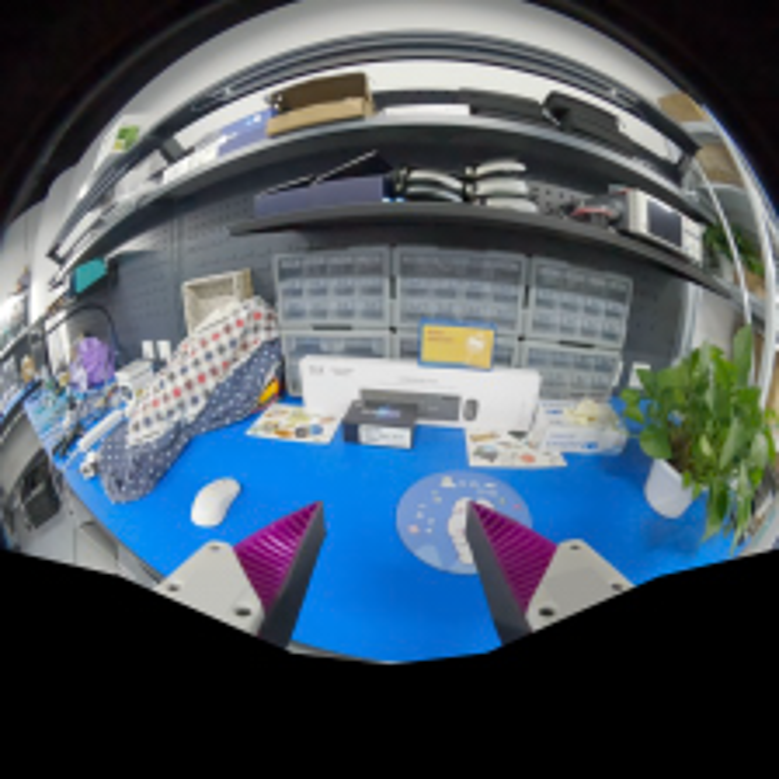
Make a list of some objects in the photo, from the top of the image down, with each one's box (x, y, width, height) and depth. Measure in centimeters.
clear plastic drawer cabinet: [393, 247, 136, 87], 60.3 cm
clear plastic drawer cabinet: [275, 247, 115, 80], 65.8 cm
clear plastic drawer cabinet: [525, 261, 108, 87], 56.2 cm
yellow box: [421, 323, 73, 46], 59.2 cm
clear plastic drawer cabinet: [282, 330, 108, 66], 72.4 cm
clear plastic drawer cabinet: [518, 341, 105, 59], 63.4 cm
white keyboard box: [299, 355, 240, 76], 63.7 cm
small black box: [341, 400, 76, 49], 59.9 cm
cardboard box: [529, 400, 100, 56], 54.6 cm
sticker sheet: [247, 403, 94, 42], 68.8 cm
sticker sheet: [466, 428, 101, 41], 58.6 cm
round blue mouse pad: [396, 469, 136, 105], 44.4 cm
white computer mouse: [191, 480, 49, 49], 41.5 cm

